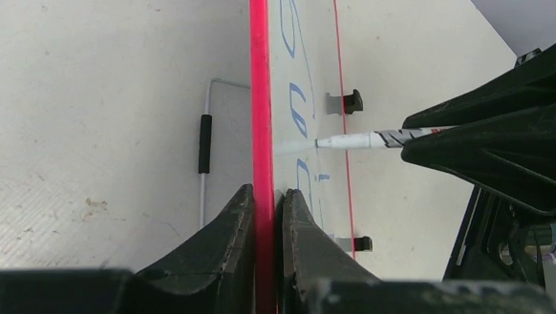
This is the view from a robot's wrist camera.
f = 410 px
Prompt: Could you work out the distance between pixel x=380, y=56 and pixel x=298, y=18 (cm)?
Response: 33.4 cm

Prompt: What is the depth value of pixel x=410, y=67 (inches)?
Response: 21.1 in

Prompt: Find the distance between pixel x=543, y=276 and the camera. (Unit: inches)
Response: 22.3 in

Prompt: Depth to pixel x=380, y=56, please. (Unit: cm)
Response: 51.2 cm

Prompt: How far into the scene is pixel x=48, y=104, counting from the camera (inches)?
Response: 12.5 in

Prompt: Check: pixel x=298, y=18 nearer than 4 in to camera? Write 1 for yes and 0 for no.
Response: 0

